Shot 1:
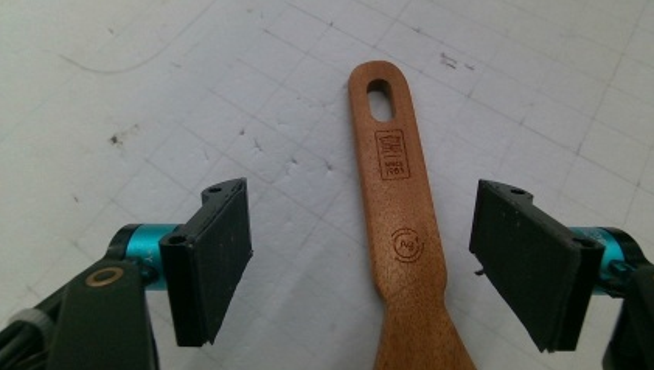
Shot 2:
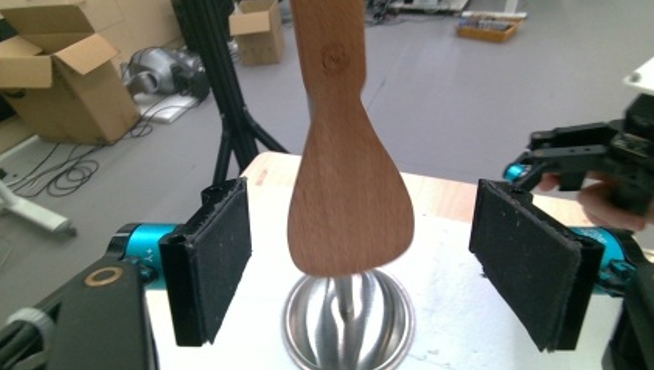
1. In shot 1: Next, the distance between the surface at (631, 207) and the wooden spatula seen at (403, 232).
9.1 cm
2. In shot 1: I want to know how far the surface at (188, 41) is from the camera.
15.5 cm
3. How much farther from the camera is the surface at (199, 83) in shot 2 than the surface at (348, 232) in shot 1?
196.7 cm
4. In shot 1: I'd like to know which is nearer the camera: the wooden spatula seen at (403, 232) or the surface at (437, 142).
the wooden spatula seen at (403, 232)
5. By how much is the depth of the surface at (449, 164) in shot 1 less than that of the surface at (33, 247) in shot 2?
123.0 cm
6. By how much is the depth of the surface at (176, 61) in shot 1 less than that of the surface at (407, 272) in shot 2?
26.2 cm
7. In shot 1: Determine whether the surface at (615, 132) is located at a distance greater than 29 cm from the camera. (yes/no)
no
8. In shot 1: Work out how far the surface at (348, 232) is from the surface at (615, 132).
11.8 cm
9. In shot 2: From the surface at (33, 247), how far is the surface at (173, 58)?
133.4 cm
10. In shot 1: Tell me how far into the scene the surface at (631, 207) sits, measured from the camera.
12.7 cm
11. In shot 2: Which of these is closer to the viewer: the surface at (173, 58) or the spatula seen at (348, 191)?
the spatula seen at (348, 191)
